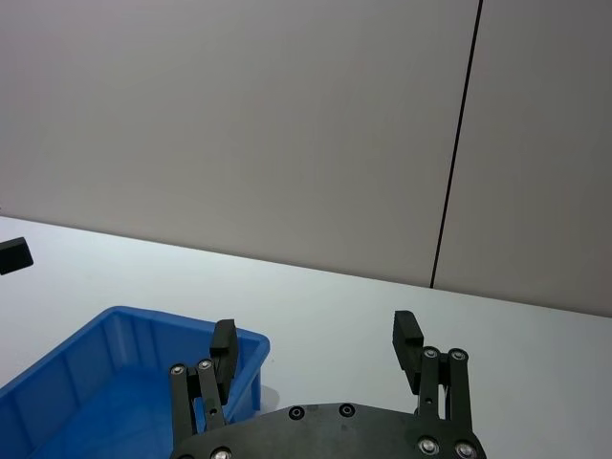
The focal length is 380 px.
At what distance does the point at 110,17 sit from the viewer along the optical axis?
556 millimetres

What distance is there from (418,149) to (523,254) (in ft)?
0.674

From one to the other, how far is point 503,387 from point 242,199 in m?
0.439

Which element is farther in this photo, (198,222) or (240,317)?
(198,222)

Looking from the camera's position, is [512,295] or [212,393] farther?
[512,295]

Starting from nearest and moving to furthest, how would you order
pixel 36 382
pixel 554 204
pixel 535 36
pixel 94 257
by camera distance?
pixel 36 382, pixel 535 36, pixel 554 204, pixel 94 257

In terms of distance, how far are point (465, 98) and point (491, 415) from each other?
361 mm

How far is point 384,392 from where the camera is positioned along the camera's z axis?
391 millimetres

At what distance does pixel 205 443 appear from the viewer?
97 millimetres

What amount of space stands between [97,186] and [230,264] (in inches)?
11.86

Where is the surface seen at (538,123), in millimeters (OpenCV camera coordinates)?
(281, -128, 448)

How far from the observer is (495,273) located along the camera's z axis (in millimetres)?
537

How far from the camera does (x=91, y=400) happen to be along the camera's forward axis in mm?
359

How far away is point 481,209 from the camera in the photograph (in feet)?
1.670

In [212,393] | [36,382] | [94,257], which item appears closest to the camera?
[212,393]

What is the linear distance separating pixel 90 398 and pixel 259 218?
0.343 meters

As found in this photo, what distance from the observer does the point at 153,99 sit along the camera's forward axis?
589 mm

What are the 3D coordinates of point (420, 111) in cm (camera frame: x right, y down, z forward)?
(15.0, -15.4, 48.6)

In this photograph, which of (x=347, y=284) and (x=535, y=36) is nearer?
(x=535, y=36)

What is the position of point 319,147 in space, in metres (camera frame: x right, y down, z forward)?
(0.022, -0.119, 0.545)

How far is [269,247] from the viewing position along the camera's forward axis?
0.634m

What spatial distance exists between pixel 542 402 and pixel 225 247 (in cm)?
49.4

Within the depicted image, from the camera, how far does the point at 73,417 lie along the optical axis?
1.124 feet
